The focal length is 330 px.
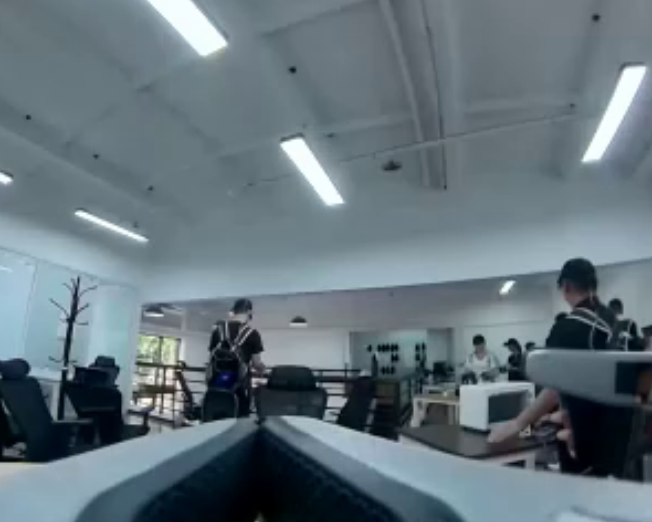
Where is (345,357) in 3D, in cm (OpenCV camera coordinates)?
(35.8, 161.3, 554.4)

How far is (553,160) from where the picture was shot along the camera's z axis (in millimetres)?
4033

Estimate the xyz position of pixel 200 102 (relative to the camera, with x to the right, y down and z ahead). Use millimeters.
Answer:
(-1314, -1734, 3229)

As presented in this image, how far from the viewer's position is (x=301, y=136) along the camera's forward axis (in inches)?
100.01

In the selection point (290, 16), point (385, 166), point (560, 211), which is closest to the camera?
point (290, 16)

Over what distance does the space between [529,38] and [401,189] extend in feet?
8.585

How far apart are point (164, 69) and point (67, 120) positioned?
5.419ft

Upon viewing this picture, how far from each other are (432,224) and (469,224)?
1.600ft

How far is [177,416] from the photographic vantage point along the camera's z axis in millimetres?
4694

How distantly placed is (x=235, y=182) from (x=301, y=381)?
3.466 m

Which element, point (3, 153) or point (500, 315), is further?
point (500, 315)

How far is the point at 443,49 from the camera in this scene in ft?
8.149

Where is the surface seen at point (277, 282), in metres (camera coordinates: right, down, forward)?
(-0.728, 0.319, 4.994)

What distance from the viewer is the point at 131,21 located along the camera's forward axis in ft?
7.063

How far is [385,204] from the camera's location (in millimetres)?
4794

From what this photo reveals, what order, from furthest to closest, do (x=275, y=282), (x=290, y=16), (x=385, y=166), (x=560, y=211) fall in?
(x=275, y=282) → (x=560, y=211) → (x=385, y=166) → (x=290, y=16)

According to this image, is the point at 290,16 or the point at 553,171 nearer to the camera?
the point at 290,16

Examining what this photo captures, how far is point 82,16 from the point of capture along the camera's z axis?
1.982 meters

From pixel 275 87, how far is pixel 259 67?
0.278 m

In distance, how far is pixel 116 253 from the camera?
522.9cm

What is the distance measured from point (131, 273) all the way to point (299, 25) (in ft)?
16.790

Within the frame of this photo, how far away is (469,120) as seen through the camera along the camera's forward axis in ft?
11.281

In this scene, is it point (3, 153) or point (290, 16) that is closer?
point (290, 16)
